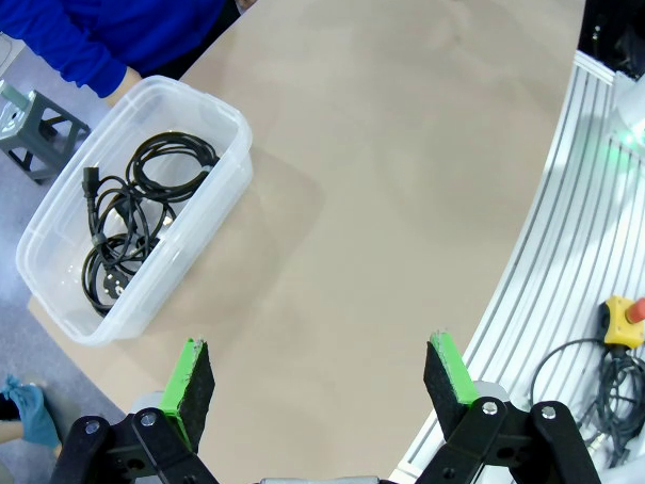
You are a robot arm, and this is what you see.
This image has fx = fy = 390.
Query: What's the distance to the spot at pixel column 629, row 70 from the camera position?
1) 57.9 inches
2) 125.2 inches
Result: 1) 57.9 inches
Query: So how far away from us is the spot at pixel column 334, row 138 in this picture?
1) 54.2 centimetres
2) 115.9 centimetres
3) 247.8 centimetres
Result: 1) 54.2 centimetres
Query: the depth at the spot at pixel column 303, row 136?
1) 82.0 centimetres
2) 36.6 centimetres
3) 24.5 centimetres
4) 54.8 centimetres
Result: 4) 54.8 centimetres
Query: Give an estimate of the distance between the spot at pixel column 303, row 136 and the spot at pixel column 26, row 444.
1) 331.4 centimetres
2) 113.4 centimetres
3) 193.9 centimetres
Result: 3) 193.9 centimetres
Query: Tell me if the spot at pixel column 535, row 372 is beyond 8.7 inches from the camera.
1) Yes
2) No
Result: 1) Yes
